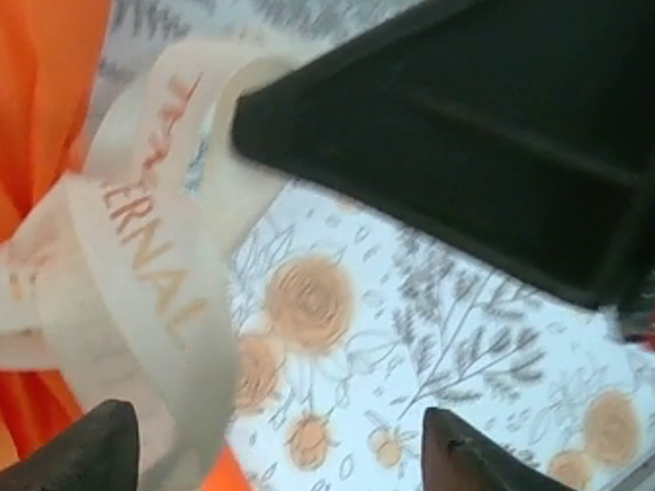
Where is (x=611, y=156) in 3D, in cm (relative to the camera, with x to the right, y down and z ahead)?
(4.8, -1.5, 13.6)

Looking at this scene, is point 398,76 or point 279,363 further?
point 279,363

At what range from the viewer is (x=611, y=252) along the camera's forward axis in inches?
5.41

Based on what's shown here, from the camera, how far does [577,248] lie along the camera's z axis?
0.14m

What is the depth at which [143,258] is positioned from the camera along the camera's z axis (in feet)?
0.52

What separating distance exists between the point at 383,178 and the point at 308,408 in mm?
168

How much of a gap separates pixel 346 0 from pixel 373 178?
0.22 metres

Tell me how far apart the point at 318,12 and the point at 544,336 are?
18.3 cm

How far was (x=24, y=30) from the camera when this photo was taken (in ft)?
0.66

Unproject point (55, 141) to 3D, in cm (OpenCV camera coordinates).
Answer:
(-7.5, -2.9, 20.8)

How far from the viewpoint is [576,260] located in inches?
5.59

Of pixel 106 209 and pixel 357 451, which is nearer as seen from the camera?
pixel 106 209

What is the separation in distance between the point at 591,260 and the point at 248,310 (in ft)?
0.57

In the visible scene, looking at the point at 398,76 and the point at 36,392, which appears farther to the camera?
the point at 36,392

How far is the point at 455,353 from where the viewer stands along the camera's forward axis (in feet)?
1.13

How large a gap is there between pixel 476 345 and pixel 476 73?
0.23 metres

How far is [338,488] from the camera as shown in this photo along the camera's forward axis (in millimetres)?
301

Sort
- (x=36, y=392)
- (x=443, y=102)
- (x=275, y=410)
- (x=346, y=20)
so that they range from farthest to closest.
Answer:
(x=346, y=20) → (x=275, y=410) → (x=36, y=392) → (x=443, y=102)

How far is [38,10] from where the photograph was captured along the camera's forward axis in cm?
20.2

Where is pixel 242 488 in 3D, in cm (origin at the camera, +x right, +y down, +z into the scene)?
(-2.7, 7.7, 23.6)

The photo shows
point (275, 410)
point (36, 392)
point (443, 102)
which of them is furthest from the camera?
point (275, 410)

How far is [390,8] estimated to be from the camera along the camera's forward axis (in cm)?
36.1

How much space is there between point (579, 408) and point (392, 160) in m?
0.27
